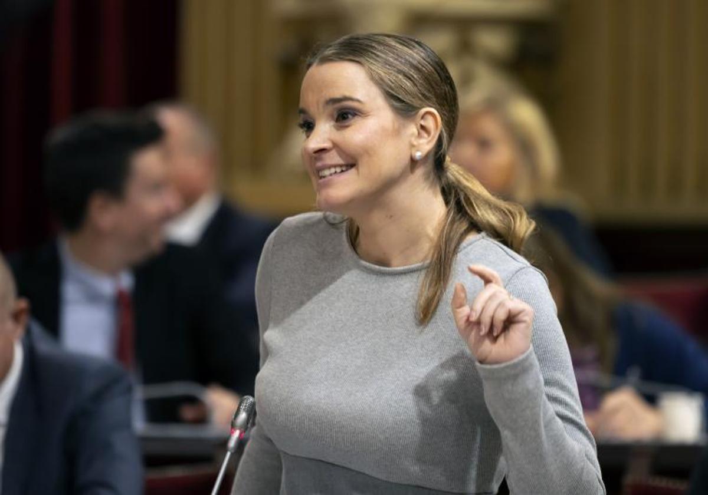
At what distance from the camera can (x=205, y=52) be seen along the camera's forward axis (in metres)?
12.5

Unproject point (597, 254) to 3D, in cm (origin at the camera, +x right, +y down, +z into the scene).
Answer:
(83, 3, 1027)

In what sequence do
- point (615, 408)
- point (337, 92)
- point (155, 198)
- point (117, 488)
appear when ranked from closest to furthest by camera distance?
point (337, 92)
point (117, 488)
point (615, 408)
point (155, 198)

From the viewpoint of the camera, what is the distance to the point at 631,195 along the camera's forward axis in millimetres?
12211

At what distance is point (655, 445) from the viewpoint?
6.30 metres

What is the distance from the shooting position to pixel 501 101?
9695 mm

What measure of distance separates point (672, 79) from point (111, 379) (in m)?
6.92

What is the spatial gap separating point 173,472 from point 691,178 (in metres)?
6.36

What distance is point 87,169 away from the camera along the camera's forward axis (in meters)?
8.75

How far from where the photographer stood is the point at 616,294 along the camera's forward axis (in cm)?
796

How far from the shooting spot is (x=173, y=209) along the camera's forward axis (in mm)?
8961

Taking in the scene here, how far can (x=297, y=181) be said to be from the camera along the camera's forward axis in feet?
39.3

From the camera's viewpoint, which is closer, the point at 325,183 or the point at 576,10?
the point at 325,183

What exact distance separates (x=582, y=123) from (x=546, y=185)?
2.39 meters

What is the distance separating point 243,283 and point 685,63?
2155 mm

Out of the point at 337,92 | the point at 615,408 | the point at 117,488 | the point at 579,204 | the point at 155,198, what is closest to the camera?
the point at 337,92

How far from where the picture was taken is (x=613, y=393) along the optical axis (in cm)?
713

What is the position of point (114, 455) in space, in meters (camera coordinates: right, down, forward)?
(-0.42, 0.36, 5.24)

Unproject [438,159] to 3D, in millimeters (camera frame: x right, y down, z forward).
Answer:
(112, -116, 3984)

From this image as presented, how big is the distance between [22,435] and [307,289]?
1.31m

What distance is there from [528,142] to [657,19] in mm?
2538

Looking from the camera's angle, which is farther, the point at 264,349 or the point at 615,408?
the point at 615,408

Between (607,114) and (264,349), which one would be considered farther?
(607,114)
